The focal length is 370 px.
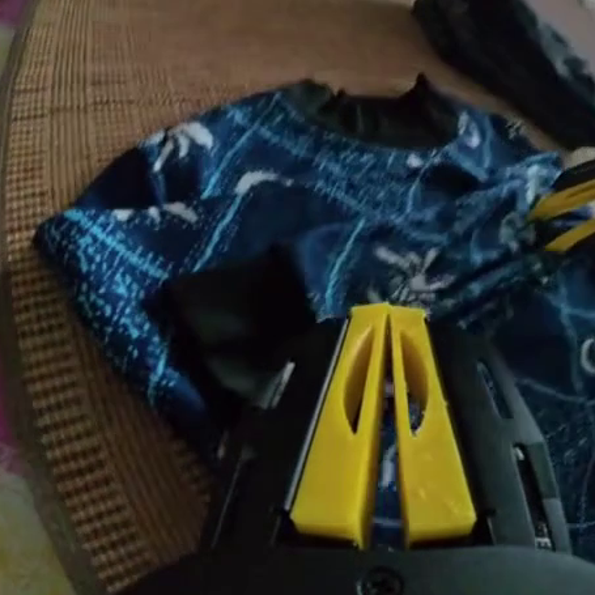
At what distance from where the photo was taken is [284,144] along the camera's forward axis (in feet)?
1.061

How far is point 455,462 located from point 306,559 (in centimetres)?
3.6

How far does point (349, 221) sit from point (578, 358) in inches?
11.65

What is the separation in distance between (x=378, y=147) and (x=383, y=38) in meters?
0.329

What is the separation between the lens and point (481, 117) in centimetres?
48.3

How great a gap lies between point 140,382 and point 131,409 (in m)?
0.027

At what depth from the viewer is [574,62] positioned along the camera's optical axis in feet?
1.797

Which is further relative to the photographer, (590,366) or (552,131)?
(552,131)

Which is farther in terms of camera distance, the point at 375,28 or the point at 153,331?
the point at 375,28

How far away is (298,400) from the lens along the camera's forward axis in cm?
8.8

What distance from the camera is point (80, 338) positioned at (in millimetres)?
207

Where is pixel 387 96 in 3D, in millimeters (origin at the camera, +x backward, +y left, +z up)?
(-433, -106, 265)

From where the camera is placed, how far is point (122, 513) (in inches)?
6.87

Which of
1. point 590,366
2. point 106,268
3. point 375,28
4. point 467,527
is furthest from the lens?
point 375,28

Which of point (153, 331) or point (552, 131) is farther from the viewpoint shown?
point (552, 131)

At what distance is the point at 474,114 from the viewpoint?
47.6 centimetres

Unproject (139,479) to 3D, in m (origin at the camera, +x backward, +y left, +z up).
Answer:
(-0.186, 0.092, -0.097)

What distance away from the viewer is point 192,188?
0.264 m

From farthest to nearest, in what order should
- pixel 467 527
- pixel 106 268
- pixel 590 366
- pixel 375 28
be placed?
pixel 375 28, pixel 590 366, pixel 106 268, pixel 467 527

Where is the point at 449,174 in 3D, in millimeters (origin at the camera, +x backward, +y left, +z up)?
(-380, -167, 142)

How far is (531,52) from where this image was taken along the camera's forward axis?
483 mm

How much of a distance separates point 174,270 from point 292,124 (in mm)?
192

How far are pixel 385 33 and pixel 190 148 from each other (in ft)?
1.599
